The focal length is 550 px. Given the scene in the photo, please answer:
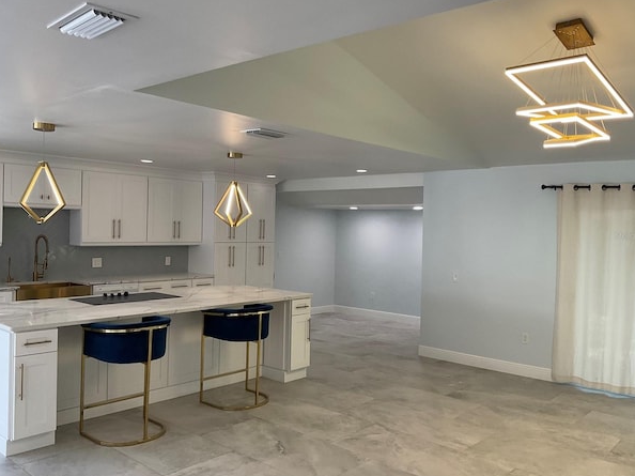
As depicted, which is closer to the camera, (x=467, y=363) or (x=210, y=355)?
(x=210, y=355)

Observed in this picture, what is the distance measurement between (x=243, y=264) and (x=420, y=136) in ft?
11.9

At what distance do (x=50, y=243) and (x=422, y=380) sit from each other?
4589 millimetres

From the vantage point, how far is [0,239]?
579cm

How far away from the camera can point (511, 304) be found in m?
6.47

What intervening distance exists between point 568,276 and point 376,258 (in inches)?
176

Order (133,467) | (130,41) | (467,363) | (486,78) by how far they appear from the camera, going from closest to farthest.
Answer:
(130,41), (133,467), (486,78), (467,363)

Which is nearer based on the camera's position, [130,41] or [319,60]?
[130,41]

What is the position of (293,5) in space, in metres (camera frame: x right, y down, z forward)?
(-0.09, -0.83, 1.97)

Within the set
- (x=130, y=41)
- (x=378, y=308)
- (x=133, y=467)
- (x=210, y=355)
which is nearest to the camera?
(x=130, y=41)

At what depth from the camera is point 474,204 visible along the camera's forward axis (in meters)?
6.79

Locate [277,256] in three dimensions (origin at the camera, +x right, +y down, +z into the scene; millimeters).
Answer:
(-697, 316, 9629)

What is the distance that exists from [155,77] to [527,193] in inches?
188

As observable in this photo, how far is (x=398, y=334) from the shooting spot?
342 inches

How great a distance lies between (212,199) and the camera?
7709mm

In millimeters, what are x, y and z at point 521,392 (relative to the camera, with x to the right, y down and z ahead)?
(2094, 1583, 5723)

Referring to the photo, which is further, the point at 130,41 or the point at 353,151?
the point at 353,151

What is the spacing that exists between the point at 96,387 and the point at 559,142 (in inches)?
157

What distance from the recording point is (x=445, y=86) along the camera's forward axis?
4.83 m

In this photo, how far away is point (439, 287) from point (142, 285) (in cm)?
371

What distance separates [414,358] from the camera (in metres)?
7.06

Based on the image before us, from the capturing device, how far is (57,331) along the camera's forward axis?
3855mm

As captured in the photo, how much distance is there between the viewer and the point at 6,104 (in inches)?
142
